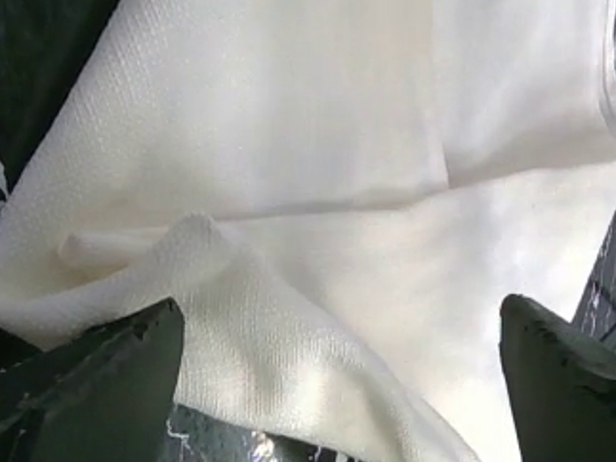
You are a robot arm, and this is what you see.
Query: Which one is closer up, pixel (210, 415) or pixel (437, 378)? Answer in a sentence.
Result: Pixel (210, 415) is closest.
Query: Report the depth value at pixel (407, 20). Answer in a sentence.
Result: Pixel (407, 20) sits about 19.5 cm away.
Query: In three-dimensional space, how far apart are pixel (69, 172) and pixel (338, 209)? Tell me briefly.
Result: About 7.9 cm.
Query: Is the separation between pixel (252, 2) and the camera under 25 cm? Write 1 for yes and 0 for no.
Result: 1
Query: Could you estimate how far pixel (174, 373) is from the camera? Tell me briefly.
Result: Somewhere near 15.5 cm.
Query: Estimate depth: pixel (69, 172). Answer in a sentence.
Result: Its depth is about 13.1 cm.
